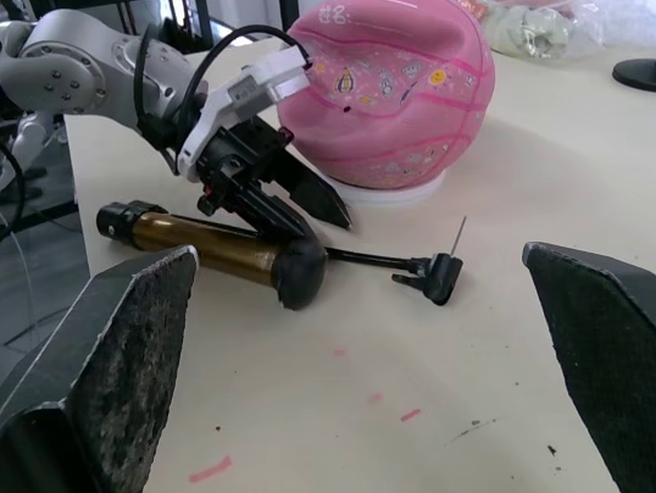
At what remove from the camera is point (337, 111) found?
363mm

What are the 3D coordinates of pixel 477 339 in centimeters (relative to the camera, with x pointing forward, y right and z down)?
(28.4, 8.8, 5.5)

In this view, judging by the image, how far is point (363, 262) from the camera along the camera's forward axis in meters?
0.339

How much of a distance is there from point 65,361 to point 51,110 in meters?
0.323

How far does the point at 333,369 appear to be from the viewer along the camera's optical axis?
0.274 metres

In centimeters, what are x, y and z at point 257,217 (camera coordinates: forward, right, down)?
(31.6, -4.7, -1.9)

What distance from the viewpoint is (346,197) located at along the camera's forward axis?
0.396m

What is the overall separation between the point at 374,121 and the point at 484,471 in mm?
229

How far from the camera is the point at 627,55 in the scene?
2.087 feet

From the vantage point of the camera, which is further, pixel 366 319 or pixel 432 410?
pixel 366 319

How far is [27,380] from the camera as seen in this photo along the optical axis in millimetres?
58

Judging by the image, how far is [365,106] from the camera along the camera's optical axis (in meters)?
0.355

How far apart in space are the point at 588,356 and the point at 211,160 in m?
0.267

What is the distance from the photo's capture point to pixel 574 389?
8.7 centimetres

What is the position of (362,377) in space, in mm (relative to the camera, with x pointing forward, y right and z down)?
(269, 19, 73)

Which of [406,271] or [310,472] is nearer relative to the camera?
[310,472]

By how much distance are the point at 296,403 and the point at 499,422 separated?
10.4 centimetres

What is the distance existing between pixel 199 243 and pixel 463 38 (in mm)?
227

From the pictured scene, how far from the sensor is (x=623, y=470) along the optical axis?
0.075 meters

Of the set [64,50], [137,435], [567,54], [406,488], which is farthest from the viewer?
[567,54]

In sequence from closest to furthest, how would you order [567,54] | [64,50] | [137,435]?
[137,435], [64,50], [567,54]

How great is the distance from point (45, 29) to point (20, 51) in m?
0.023
